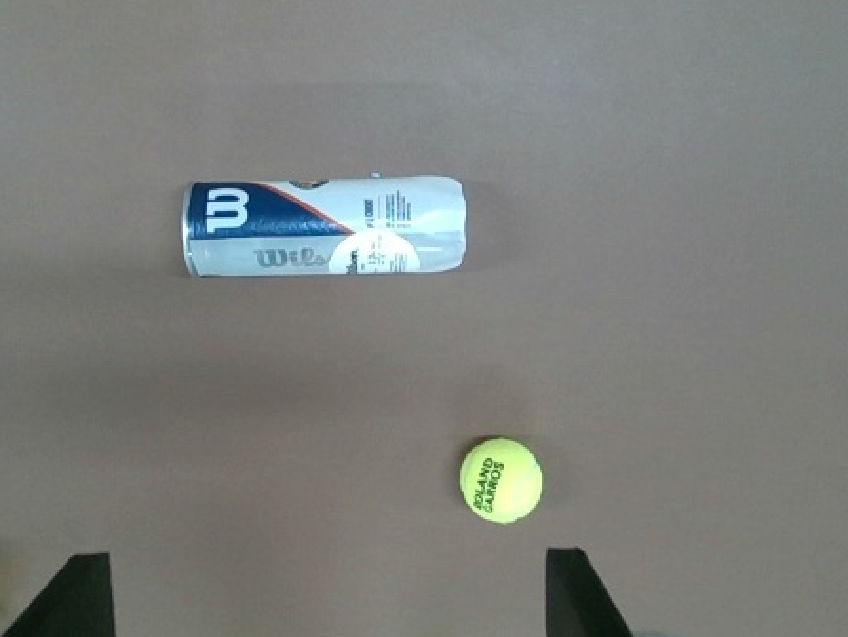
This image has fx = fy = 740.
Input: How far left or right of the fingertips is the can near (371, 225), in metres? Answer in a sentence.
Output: Lining my fingers up with the can near (371, 225) takes a sideways move of 0.009 m right.
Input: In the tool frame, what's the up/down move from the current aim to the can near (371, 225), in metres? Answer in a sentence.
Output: In the wrist camera image, the vertical offset of the can near (371, 225) from the gripper's pointing line is 0.066 m up.
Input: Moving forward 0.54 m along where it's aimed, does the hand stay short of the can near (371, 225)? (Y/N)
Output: N
